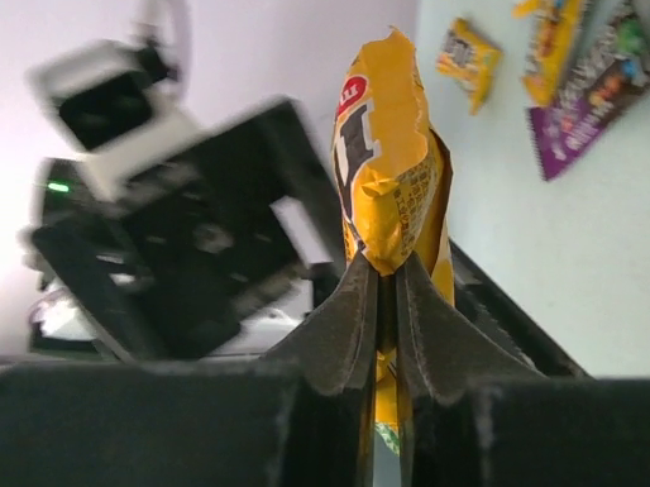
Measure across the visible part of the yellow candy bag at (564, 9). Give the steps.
Physical span ≈ 3.0 cm
Edge pixels: (543, 4), (587, 15)
Apparent span = √((587 - 543)² + (15 - 4)²) = 45 px
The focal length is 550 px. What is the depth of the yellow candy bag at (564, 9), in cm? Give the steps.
Distance = focal length · physical span / apparent span = 550 · 3.0 / 45 = 36.7 cm
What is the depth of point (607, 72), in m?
0.33
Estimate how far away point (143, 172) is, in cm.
26.8
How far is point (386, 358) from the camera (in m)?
0.11
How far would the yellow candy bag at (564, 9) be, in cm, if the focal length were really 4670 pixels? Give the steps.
Distance = focal length · physical span / apparent span = 4670 · 3.0 / 45 = 311.3 cm
